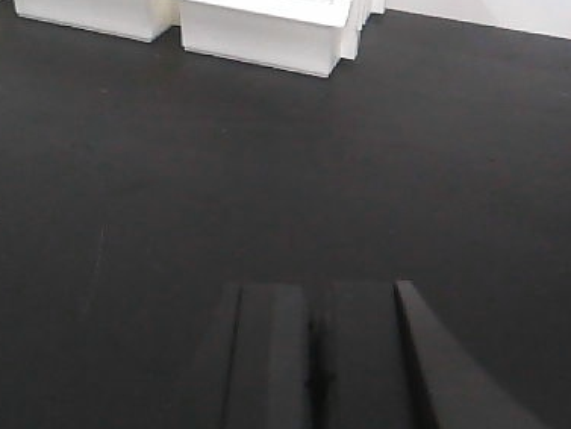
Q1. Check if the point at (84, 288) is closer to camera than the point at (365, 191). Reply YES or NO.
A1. YES.

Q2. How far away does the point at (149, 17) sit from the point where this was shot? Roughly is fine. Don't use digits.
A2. Sixty-two centimetres.

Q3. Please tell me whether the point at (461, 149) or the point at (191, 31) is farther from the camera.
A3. The point at (191, 31).

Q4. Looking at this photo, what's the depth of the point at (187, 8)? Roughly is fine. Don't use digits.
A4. Fifty-nine centimetres.

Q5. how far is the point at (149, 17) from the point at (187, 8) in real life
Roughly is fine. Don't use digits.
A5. Four centimetres.

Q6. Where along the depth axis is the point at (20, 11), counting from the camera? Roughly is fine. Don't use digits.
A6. Sixty-five centimetres.

